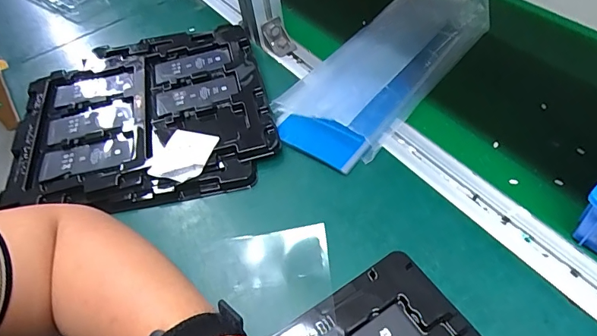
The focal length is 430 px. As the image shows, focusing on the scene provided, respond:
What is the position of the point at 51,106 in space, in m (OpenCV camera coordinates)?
(-0.285, -0.071, 0.493)

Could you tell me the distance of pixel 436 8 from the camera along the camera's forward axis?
18.91 inches

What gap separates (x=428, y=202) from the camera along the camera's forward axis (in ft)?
1.25

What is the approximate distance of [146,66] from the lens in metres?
0.52

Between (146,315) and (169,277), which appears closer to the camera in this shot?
(146,315)

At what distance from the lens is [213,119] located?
470 millimetres

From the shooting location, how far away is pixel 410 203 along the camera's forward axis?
0.38 m

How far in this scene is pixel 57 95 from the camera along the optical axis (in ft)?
1.65

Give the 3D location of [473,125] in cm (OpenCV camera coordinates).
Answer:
(17.9, -4.4, 43.4)

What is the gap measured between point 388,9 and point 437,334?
383 millimetres

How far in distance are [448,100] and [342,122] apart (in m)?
0.14

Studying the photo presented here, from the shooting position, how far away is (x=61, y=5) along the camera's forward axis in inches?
25.49

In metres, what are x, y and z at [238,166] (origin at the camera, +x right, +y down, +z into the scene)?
(-0.060, -0.002, 0.426)

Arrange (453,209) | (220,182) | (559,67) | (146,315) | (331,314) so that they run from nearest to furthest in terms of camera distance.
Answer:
(146,315)
(331,314)
(453,209)
(220,182)
(559,67)

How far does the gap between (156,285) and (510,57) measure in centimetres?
45.2

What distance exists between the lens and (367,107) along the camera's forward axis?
0.40 metres

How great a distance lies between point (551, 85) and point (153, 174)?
432mm

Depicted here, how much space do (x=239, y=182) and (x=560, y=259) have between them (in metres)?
0.28

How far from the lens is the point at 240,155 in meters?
0.42

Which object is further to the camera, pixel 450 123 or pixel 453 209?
pixel 450 123

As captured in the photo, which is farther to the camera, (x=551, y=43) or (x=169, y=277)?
(x=551, y=43)

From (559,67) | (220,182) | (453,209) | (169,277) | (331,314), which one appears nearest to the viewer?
(169,277)

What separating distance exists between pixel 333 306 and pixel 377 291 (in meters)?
0.04
